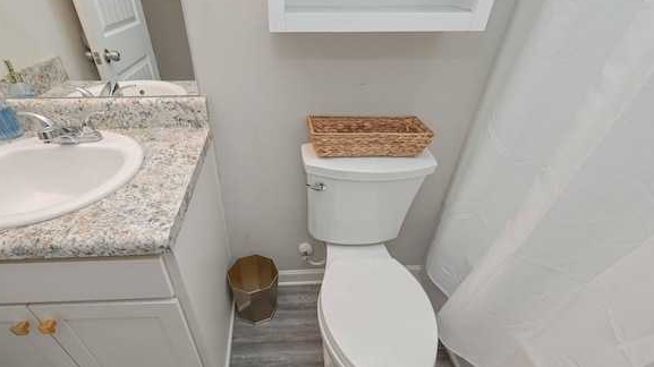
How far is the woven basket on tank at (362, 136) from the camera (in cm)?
94.5
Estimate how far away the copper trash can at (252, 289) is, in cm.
136.9
